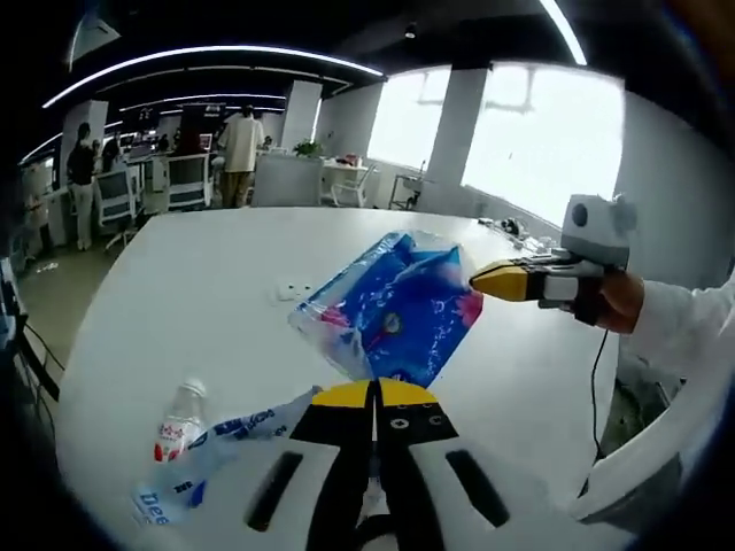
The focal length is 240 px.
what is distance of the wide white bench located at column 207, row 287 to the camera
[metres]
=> Roughly 0.390 m
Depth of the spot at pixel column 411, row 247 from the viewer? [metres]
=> Roughly 0.207 m
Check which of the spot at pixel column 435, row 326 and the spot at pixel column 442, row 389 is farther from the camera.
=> The spot at pixel column 442, row 389
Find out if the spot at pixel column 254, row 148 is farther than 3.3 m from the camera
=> Nope
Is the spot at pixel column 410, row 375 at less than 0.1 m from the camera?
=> Nope
